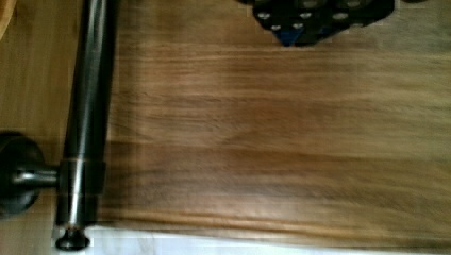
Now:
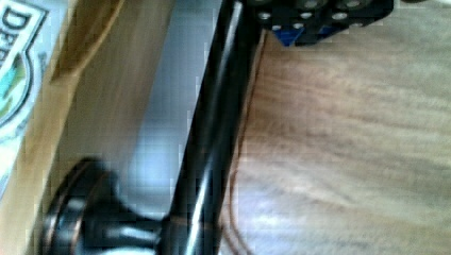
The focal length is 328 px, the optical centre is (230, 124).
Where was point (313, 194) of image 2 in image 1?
[119, 138]
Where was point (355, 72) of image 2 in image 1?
[147, 39]
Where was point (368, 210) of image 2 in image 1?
[162, 142]
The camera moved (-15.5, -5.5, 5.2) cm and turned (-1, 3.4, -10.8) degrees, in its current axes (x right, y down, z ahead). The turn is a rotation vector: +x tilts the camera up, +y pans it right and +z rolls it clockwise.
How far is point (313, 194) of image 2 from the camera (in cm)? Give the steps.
Same point in image 1: (119, 138)
Lens distortion: small
With the camera's turn undone = (119, 138) rotated by (1, -3.4, 10.8) degrees = (97, 109)
Disparity in x = 97 - 313 = -216 px
Pixels from centre = 97 - 230 = -133 px
Depth = (focal length * move right - pixels from centre * move ahead) / disparity = (328 * (-15.5) - (-133) * 5.2) / (-216) = (-5084 - (-691.6)) / (-216) = -4392.4 / (-216) = 20.3 cm
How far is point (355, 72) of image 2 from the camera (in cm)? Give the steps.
Same point in image 1: (147, 39)
Lens distortion: small
With the camera's turn undone = (147, 39) rotated by (1, -3.4, 10.8) degrees = (144, 15)
Disparity in x = 144 - 355 = -211 px
Pixels from centre = 144 - 230 = -86 px
Depth = (focal length * move right - pixels from centre * move ahead) / disparity = (328 * (-15.5) - (-86) * 5.2) / (-211) = (-5084 - (-447.2)) / (-211) = -4636.8 / (-211) = 22.0 cm
